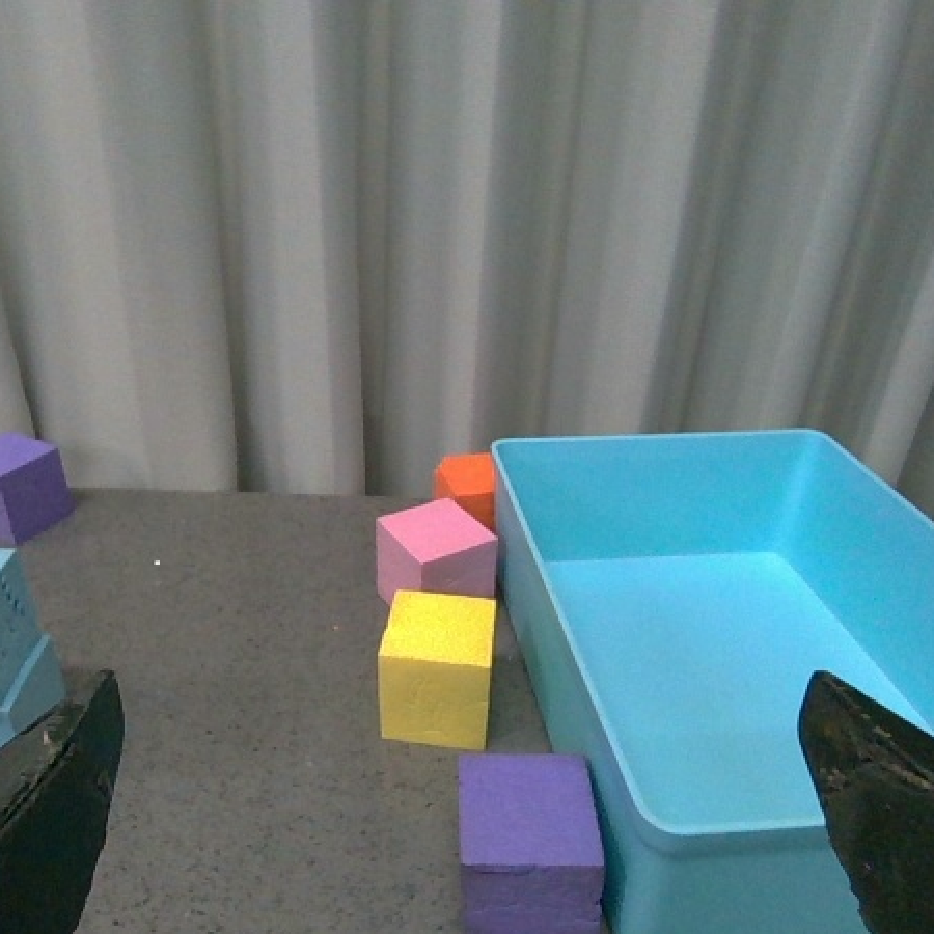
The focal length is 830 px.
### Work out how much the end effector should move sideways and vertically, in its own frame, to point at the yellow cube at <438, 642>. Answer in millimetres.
24 right, 210 down

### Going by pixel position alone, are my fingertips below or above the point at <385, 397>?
below

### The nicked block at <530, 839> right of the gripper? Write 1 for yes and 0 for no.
1

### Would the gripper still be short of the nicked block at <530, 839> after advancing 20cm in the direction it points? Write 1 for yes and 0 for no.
0

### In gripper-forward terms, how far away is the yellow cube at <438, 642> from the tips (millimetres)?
267

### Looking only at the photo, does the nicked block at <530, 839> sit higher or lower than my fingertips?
lower

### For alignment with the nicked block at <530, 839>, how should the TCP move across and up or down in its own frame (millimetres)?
54 right, 217 down

